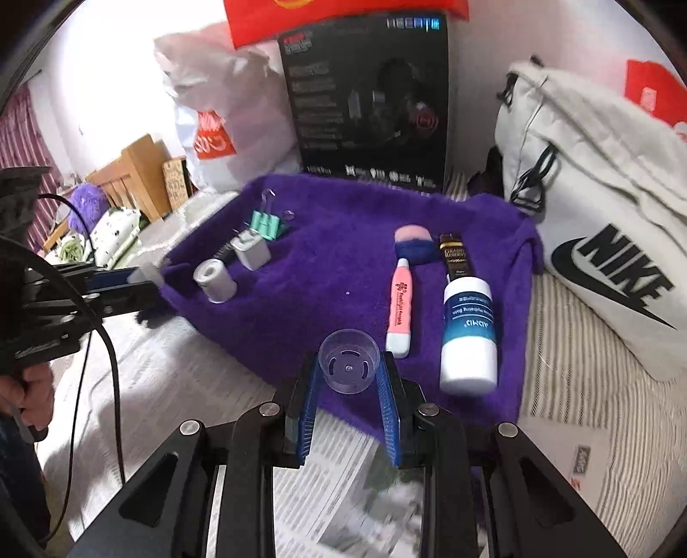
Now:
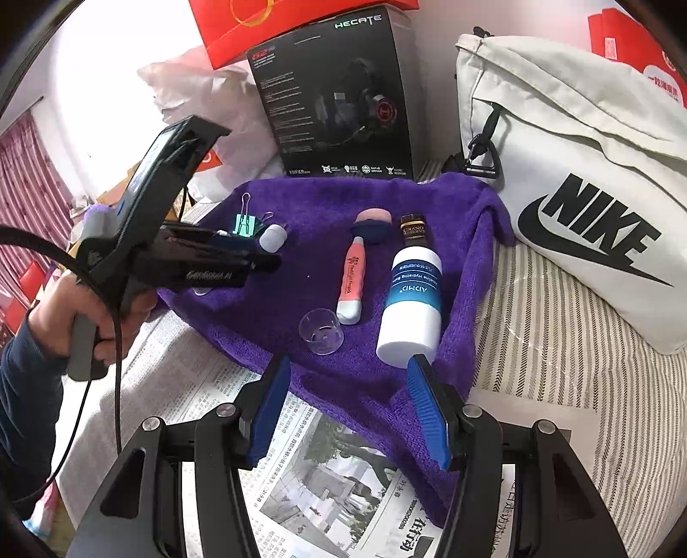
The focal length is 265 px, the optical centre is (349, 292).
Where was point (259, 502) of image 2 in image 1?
[317, 533]
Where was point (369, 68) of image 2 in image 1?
[415, 74]
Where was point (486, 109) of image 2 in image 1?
[539, 144]
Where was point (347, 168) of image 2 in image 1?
[373, 172]
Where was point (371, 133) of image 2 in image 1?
[406, 140]
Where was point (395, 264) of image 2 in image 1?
[450, 294]
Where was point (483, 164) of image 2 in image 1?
[528, 196]
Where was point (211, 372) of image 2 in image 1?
[241, 396]
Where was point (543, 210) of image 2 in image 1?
[578, 250]
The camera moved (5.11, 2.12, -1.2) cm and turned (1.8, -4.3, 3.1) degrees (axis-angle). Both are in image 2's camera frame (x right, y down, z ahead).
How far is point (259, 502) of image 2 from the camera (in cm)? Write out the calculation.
Match in image 1: (317, 533)
Lens distortion: too large to triangulate
Estimated depth ≈ 11.6 cm
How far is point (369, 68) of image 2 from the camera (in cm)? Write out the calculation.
Match in image 1: (415, 74)
Lens distortion: too large to triangulate
Estimated depth ≈ 21.5 cm
